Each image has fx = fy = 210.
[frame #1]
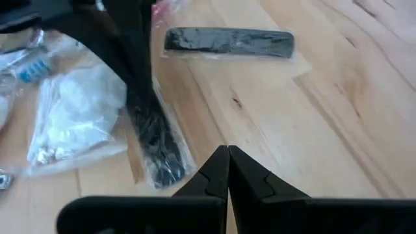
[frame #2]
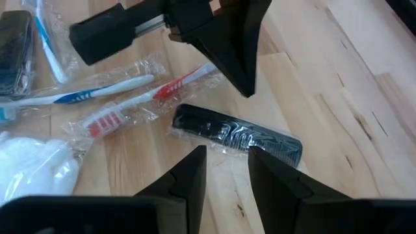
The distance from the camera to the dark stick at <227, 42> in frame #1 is 8.1 inches.
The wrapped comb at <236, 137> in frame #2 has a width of 1.2 inches.
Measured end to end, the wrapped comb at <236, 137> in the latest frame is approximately 5.1 inches.
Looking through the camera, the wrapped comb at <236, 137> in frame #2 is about 8.0 inches away.
